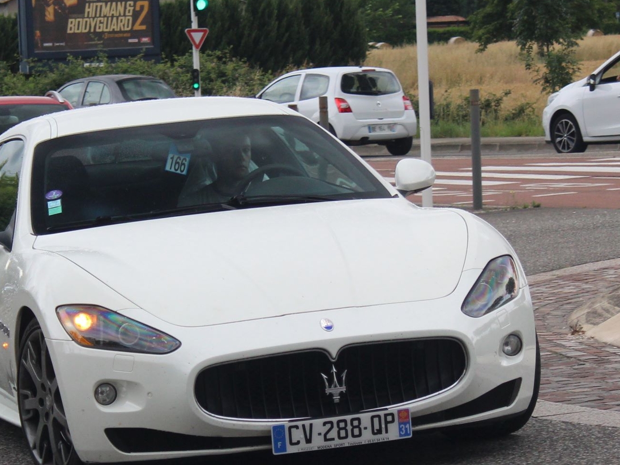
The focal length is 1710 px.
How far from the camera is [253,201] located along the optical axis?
283 inches

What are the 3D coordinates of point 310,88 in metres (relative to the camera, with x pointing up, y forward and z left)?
(2.65, 31.75, -0.01)

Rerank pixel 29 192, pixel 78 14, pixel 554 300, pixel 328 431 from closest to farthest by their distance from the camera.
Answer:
pixel 328 431 < pixel 29 192 < pixel 554 300 < pixel 78 14

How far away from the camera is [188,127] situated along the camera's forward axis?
752cm

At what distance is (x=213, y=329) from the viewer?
6.05 m

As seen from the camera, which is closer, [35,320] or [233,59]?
[35,320]

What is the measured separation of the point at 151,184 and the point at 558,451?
6.72 ft

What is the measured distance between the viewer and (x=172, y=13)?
55720 mm

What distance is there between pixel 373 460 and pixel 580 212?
442 inches

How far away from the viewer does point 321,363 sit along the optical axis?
610cm

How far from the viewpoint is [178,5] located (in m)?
55.8

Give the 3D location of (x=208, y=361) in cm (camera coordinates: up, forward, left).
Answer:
(-45, 599, 36)

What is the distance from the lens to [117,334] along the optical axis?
614 centimetres

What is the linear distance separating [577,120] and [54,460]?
22.1 metres

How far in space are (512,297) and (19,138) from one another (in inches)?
102

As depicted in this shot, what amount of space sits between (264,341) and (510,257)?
4.07 ft

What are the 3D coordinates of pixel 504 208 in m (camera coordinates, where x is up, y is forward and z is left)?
(0.25, 18.36, -2.08)

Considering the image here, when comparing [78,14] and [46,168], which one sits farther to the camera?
[78,14]

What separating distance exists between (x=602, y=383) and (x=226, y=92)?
4127 cm

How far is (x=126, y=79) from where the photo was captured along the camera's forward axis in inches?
1221

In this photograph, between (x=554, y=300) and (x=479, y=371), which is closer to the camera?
(x=479, y=371)

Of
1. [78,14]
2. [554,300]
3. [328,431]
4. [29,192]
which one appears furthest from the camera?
[78,14]

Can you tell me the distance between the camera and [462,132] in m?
35.5
